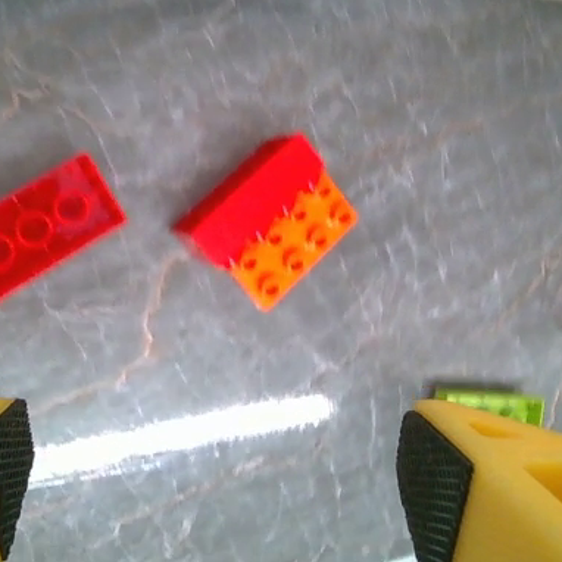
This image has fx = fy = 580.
Would the centre of the photo get closer to the red lego at (x=36, y=227) if the red lego at (x=36, y=227) were nudged slightly rightward?

yes

If something were placed exactly halfway between the red lego at (x=36, y=227) and the lime green lego at (x=500, y=402), would it appear to the left of the red lego at (x=36, y=227)?

no

Discarding the one that sits higher in the picture, which of the red lego at (x=36, y=227) or the lime green lego at (x=500, y=402) is kept?

the lime green lego

